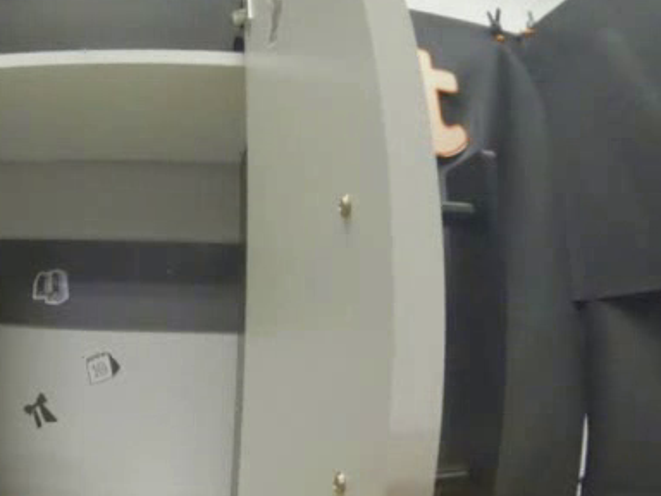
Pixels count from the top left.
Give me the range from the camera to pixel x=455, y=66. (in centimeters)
Measured from the camera, pixel x=455, y=66 is 116.6cm away.
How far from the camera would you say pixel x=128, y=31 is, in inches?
In camera coordinates, pixel x=128, y=31 has a depth of 21.7in.
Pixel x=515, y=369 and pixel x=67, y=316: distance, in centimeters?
The actual distance between pixel x=515, y=369 and pixel x=67, y=316 is close to 74.3cm.
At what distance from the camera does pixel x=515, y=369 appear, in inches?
From where the picture was taken, pixel x=515, y=369 is about 36.5in away.
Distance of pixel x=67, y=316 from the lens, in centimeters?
From where the picture was taken, pixel x=67, y=316 is about 58.1cm away.
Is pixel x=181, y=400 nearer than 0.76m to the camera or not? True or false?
true
